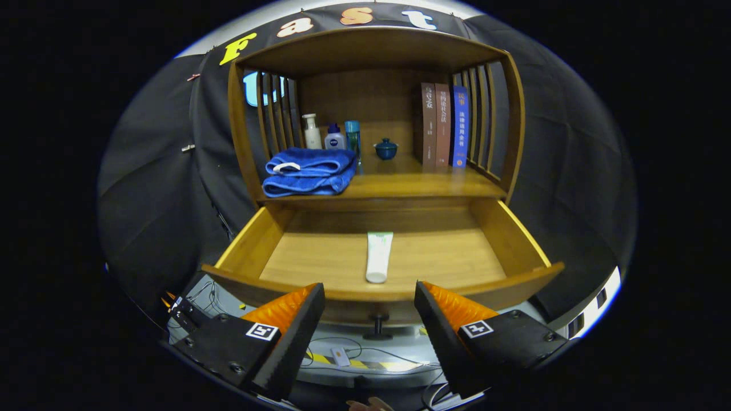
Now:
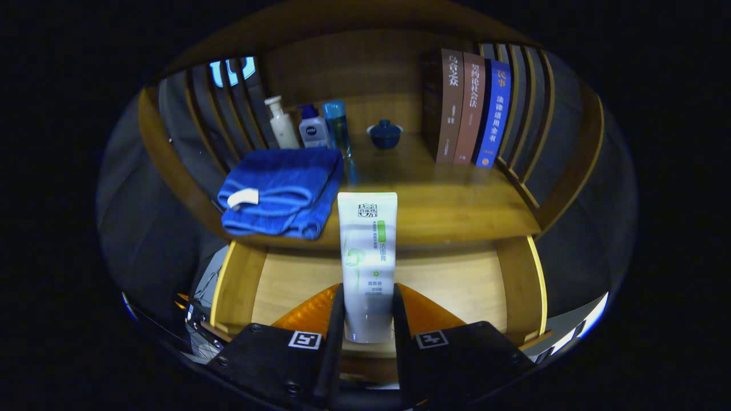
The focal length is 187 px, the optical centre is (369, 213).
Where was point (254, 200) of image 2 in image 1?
[297, 166]
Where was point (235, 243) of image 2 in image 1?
[264, 209]
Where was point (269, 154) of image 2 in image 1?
[305, 150]
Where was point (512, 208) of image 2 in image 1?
[481, 184]
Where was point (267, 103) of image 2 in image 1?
[305, 117]
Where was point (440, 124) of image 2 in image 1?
[422, 136]
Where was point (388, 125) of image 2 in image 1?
[388, 142]
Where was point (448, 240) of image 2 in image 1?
[433, 195]
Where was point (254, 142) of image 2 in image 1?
[289, 146]
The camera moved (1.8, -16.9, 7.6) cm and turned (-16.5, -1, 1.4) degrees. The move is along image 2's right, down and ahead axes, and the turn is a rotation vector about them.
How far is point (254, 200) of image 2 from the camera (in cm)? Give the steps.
Match in image 1: (297, 166)
Lens distortion: too large to triangulate
Estimated depth ≈ 22.3 cm
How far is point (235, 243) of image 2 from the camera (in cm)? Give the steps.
Match in image 1: (264, 209)
Lens distortion: too large to triangulate
Estimated depth ≈ 26.4 cm
